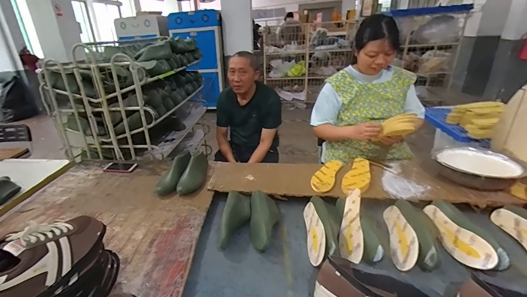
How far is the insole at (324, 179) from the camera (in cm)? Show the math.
Endpoints: (333, 160), (319, 193)
Actual span ≈ 15.8 cm
Span in the image = √((333 − 319)² + (193 − 160)²) = 36 px
Focal length ≈ 260 px
Distance from the camera = focal length × actual span ÷ span in the image = 260 × 15.8 ÷ 36 = 114.1 cm
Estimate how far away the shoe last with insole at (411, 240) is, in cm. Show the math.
Endpoints: (407, 201), (421, 269)
Actual span ≈ 22.2 cm
Span in the image = √((421 − 407)² + (269 − 201)²) = 69 px
Distance from the camera = focal length × actual span ÷ span in the image = 260 × 22.2 ÷ 69 = 83.7 cm
